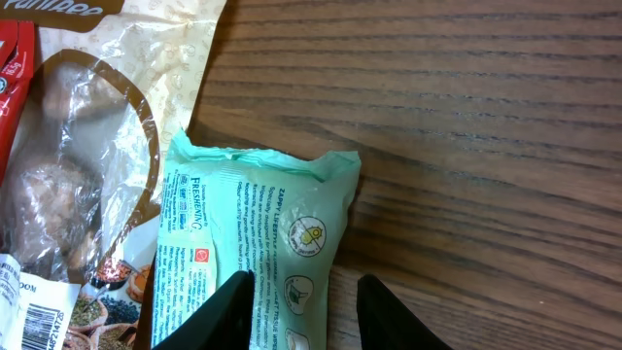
Input: In image pixels, stepping by dx = x of the barcode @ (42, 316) minus x of the green packet @ (254, 217) moves you which way, left or right?
Output: left
Input: Tap the barcode on its side nearest the green packet @ (254, 217). Does it scoot right or left as the camera sees it?
Output: left
